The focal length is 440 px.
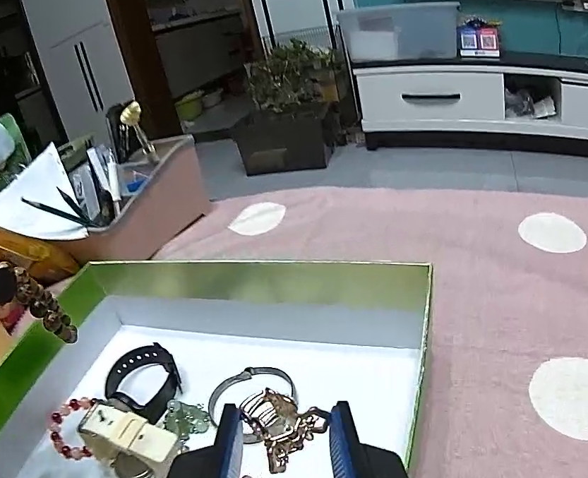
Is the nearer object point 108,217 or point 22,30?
point 108,217

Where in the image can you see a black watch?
(147, 377)

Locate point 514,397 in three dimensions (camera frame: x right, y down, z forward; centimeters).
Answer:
(14.0, 9.5, 23.6)

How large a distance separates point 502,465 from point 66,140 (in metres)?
3.38

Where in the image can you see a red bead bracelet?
[63,435]

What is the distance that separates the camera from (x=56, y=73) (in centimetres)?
256.7

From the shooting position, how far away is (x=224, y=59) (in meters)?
3.56

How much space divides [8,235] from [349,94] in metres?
1.72

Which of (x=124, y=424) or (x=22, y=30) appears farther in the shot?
(x=22, y=30)

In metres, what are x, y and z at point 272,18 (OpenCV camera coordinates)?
(-0.100, -1.105, 1.960)

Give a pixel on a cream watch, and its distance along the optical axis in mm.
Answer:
(126,440), 198 mm

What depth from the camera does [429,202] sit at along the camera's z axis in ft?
1.50

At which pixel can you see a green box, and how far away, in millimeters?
(260, 272), 292 millimeters

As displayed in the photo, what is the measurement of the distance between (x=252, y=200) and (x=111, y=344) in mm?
260

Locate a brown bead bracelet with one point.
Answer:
(49, 315)

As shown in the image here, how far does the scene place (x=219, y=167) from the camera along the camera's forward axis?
6.893ft

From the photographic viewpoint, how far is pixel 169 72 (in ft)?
9.56

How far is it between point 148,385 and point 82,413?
0.196ft

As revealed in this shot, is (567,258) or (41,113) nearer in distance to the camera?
(567,258)

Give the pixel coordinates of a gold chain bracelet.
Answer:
(285,428)

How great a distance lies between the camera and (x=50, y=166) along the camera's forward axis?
508 mm

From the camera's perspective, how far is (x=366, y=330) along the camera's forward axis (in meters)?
0.29

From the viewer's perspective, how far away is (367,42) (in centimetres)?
162.7
